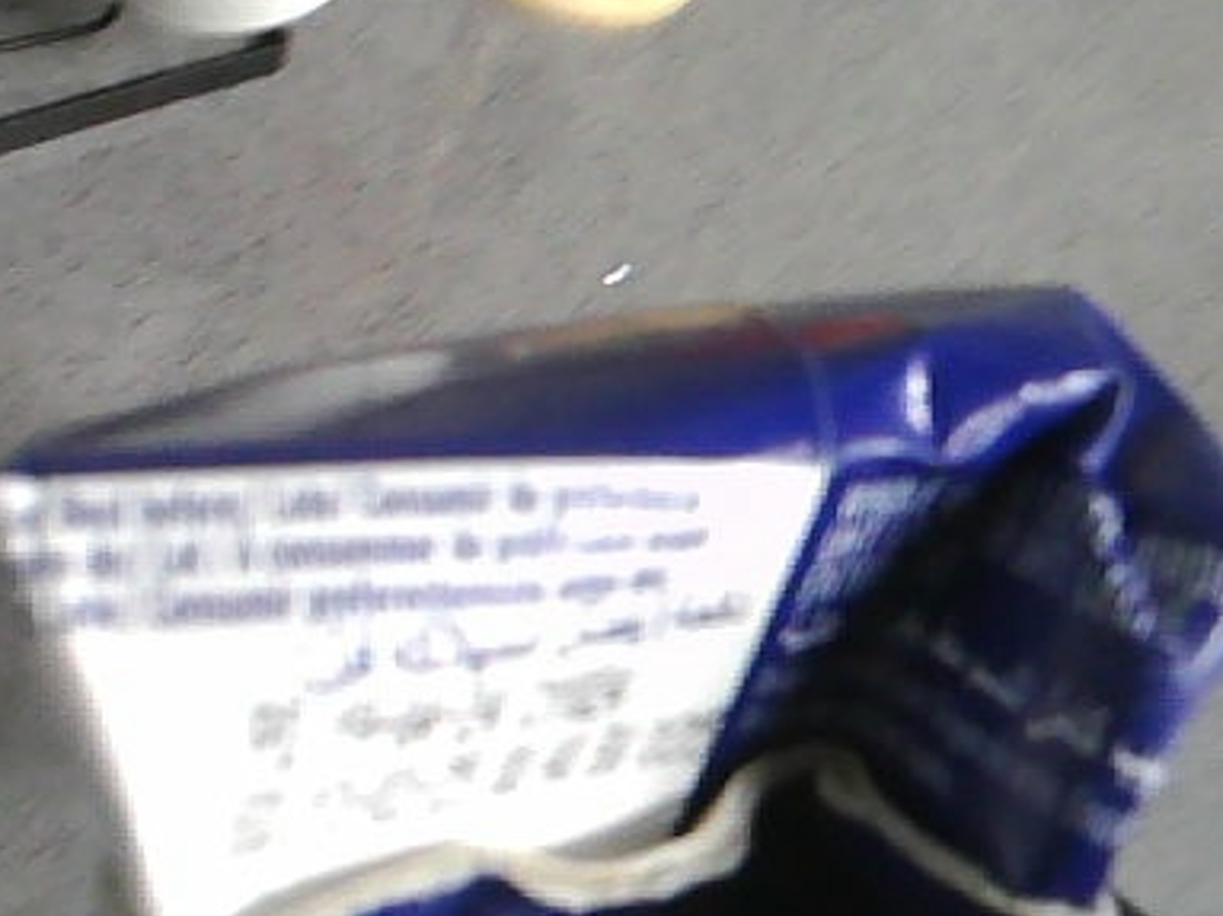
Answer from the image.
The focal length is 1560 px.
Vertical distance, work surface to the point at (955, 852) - 33.7cm.
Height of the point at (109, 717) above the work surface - 34.6cm.
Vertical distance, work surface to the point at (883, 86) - 0.0cm.
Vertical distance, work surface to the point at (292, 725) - 34.3cm.
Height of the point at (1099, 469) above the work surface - 35.2cm.
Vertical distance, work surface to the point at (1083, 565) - 35.1cm.
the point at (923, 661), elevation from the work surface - 34.0cm.
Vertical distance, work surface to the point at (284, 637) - 34.7cm.
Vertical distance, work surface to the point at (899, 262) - 0.0cm.
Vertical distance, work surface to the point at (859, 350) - 35.2cm.
